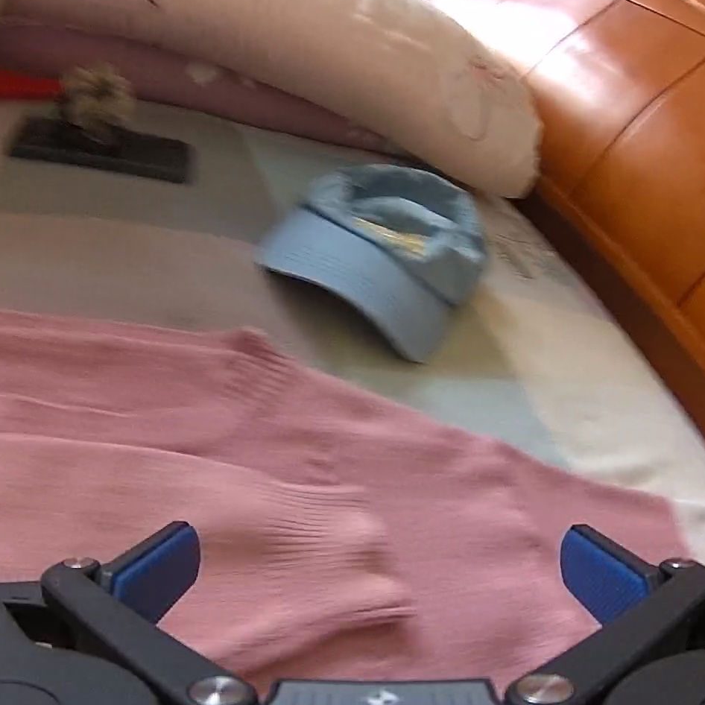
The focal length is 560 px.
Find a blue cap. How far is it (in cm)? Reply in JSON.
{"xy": [393, 238], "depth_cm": 40.6}
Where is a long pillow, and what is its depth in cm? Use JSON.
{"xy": [282, 10], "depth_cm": 46.0}
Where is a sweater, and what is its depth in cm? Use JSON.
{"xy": [472, 518], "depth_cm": 29.2}
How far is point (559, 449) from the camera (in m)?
0.40
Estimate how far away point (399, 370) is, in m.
0.37
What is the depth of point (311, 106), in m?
0.57
